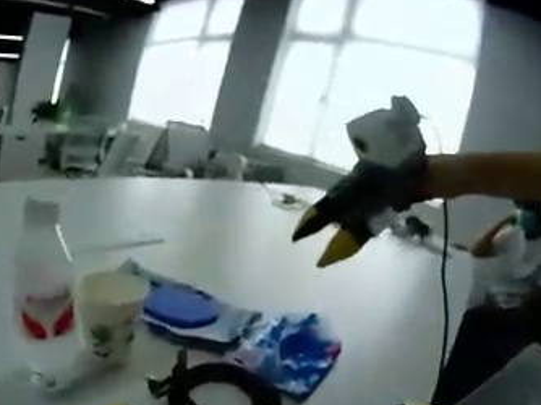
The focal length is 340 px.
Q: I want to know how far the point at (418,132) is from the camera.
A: About 13 inches from the camera.
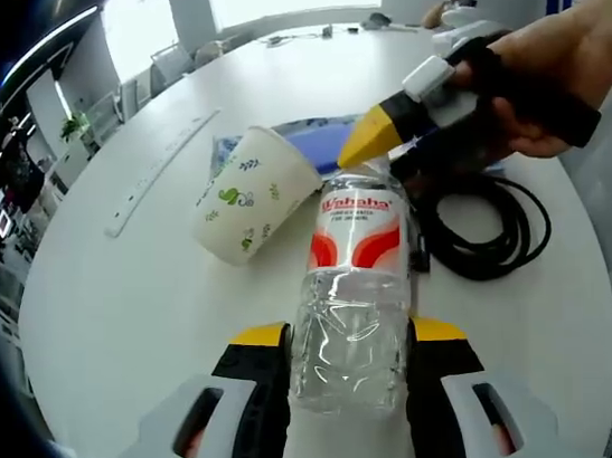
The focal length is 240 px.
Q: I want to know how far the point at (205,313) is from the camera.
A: About 6 inches from the camera.
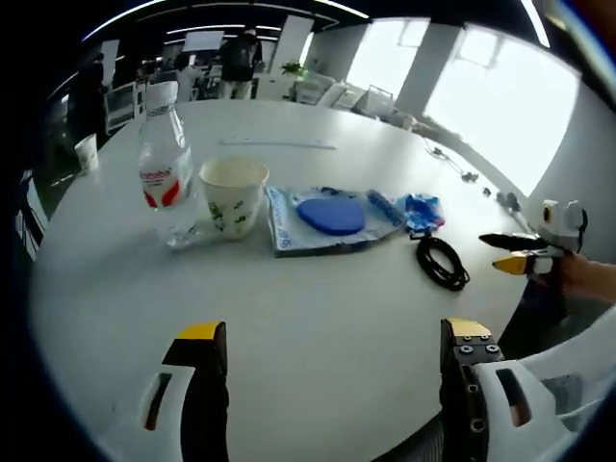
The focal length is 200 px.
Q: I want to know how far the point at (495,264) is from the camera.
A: About 7 inches from the camera.
